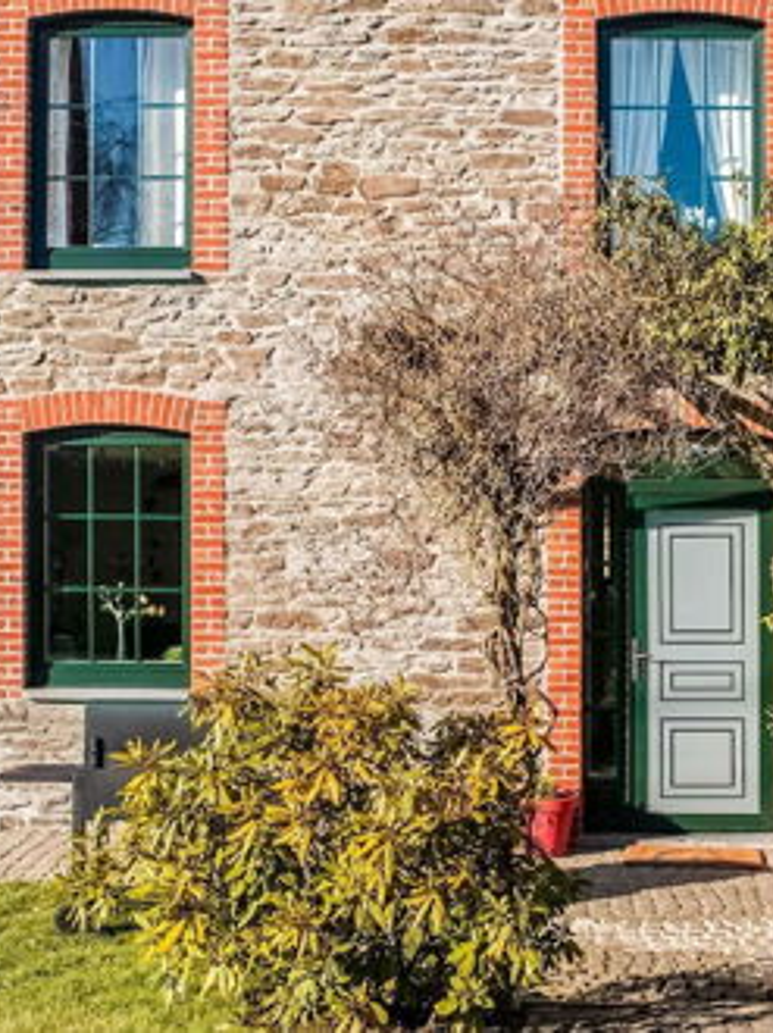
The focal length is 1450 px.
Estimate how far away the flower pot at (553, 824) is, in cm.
878.9
